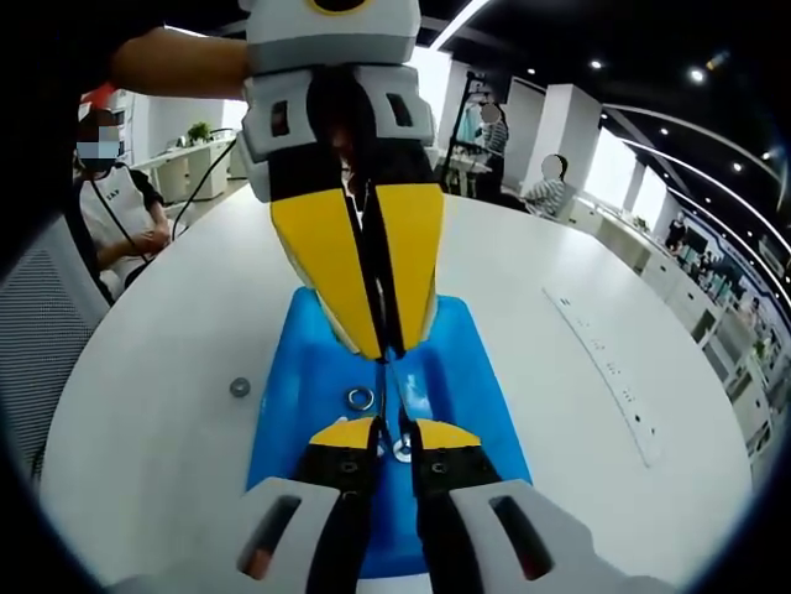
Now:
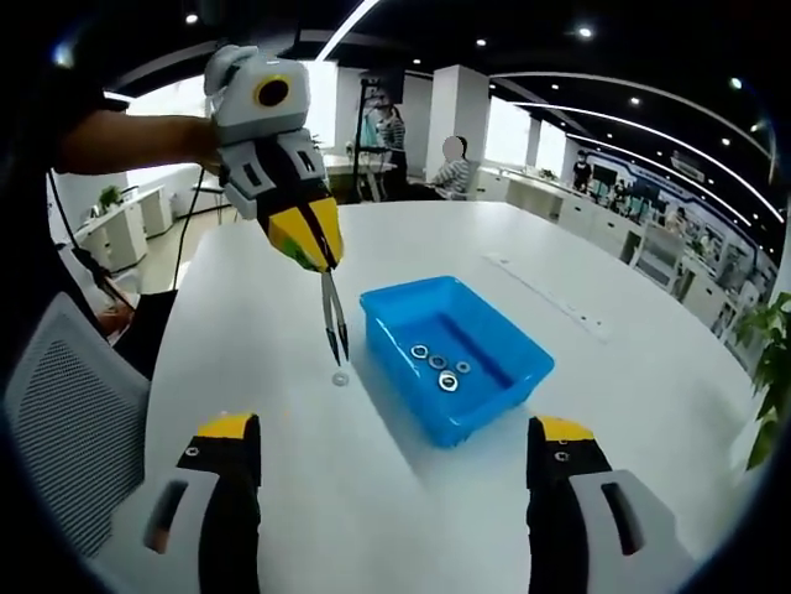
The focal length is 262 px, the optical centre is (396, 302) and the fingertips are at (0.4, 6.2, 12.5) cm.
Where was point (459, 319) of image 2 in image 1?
[448, 365]
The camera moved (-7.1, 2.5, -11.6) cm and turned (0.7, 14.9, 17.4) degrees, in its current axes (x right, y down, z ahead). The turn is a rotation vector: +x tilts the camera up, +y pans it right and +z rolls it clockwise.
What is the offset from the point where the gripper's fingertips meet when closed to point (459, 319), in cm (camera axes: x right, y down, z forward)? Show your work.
In image 1: (448, 365)
Lens distortion: small
Corrected for the turn = (448, 365) rotated by (-0.7, -14.9, -17.4) degrees = (397, 359)
Disparity in x = 397 - 459 = -62 px
Pixels from centre = 397 - 396 = 1 px
Depth = (focal length * move right - pixels from centre * move ahead) / disparity = (262 * (-7.1) - 1 * (-11.6)) / (-62) = (-1860.2 - (-11.6)) / (-62) = -1848.6 / (-62) = 29.8 cm
Right of the camera = (x - centre x) * depth / focal length = (459 - 396) * 29.8 / 262 = 7.2 cm
Down from the camera = (y - centre y) * depth / focal length = (319 - 302) * 29.8 / 262 = 1.9 cm
Offset = (right, down, depth) - fingertips = (7.2, 1.9, 29.8) - (0.4, 6.2, 12.5) = (6.8, -4.3, 17.3) cm
Would closing now pinch that exact spot? no
